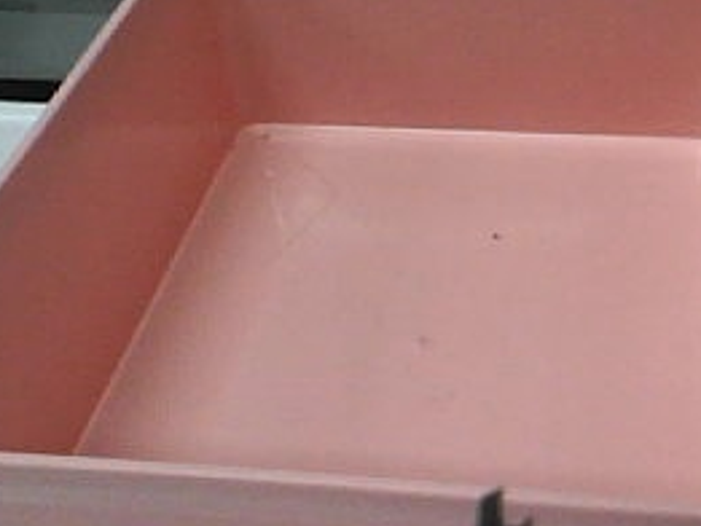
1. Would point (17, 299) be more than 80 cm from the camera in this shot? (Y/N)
N.
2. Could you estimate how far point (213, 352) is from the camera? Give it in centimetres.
Somewhere near 48.9 cm.
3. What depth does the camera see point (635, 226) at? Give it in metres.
Roughly 0.528 m from the viewpoint.
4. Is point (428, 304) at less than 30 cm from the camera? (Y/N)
N.
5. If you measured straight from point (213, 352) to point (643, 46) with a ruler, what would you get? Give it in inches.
Around 8.7 in, point to point.
